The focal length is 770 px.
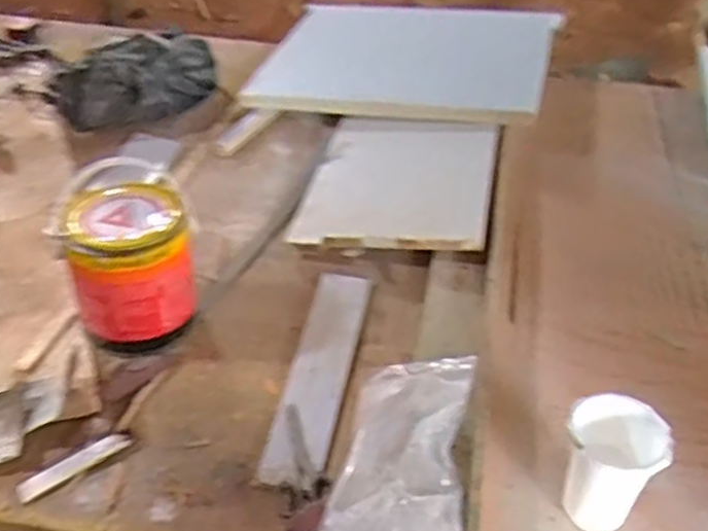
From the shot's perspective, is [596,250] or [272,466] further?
[596,250]

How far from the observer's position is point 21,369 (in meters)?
0.92

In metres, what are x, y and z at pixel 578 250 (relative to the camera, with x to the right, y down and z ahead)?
(0.321, -0.021, 1.096)

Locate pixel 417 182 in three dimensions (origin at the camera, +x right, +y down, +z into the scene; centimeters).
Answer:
(9.7, -12.6, 117.4)

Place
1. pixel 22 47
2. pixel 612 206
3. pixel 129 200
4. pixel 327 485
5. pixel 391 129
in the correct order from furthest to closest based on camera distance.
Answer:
pixel 22 47 > pixel 391 129 > pixel 612 206 > pixel 129 200 > pixel 327 485

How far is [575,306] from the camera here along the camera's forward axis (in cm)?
101.1

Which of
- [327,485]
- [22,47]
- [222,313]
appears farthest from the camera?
[22,47]

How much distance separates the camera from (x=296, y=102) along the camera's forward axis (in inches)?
54.23

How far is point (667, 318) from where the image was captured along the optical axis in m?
1.01

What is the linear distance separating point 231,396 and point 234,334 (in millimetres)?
105

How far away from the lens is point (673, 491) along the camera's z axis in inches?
31.89

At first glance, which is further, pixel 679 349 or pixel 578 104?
pixel 578 104

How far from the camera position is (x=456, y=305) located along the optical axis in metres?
1.03

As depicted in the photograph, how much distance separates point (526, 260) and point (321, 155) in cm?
38.2

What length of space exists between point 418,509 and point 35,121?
1009 mm

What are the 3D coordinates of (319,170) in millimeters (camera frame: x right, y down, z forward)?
(-55, -151, 1224)

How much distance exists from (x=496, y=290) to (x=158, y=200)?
1.437 feet

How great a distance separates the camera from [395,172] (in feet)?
3.97

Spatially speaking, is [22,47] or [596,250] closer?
[596,250]

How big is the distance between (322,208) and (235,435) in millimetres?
408

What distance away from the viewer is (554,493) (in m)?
0.81

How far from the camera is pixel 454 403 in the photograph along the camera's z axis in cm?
83.5

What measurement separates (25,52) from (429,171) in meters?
0.87
